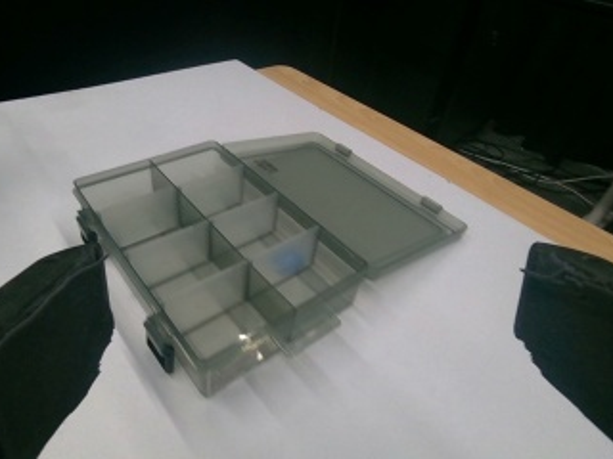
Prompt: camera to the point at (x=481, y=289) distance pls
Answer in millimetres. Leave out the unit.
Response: 342

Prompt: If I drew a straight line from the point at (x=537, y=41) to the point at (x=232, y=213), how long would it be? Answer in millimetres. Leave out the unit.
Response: 1885

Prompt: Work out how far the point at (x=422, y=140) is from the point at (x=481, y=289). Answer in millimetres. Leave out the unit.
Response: 273

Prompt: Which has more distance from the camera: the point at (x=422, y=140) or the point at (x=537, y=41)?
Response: point at (x=537, y=41)

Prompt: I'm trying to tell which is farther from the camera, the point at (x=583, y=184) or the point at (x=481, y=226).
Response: point at (x=583, y=184)

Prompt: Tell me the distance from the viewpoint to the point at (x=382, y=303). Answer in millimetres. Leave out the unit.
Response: 316

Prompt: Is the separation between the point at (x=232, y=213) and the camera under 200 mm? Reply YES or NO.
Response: NO

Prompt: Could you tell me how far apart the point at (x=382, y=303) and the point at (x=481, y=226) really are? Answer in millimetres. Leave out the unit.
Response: 151

